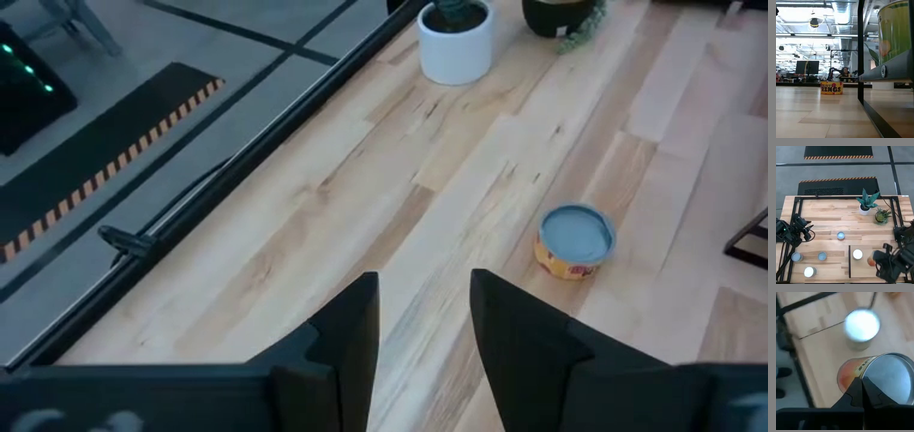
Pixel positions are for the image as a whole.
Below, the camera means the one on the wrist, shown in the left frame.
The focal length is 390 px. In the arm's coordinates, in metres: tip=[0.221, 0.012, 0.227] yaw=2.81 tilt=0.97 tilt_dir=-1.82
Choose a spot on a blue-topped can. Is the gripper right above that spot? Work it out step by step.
Blue-topped can: at (576, 238)
Where the gripper would land: (436, 420)
Gap right in the image ≈ 0.136 m
Gap up in the image ≈ 0.141 m
Image right, in the arm's axes = (cos(yaw), sin(yaw)) = (cos(2.81), sin(2.81)) = (-0.946, 0.326)
Image up, in the arm's axes = (-sin(yaw), cos(yaw)) = (-0.326, -0.946)
Move = gap right · image right + gap up · image up = 0.136 · (-0.946, 0.326) + 0.141 · (-0.326, -0.946) = (-0.175, -0.089) m
Target = tip + move = (0.221, 0.012) + (-0.175, -0.089) = (0.046, -0.077) m
Distance to move = √((-0.175)² + (-0.089)²) = 0.196 m
Lined up (within 0.02 m)? 0.196 ≥ 0.02, so no
